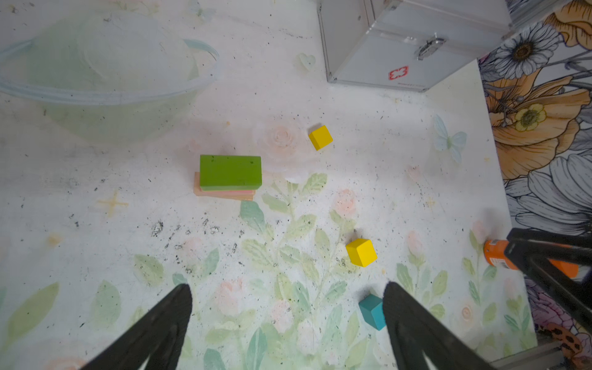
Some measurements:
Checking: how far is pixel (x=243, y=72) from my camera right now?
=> 34.9 cm
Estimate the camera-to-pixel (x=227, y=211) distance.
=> 29.9 cm
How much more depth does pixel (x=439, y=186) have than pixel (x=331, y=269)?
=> 10.8 cm
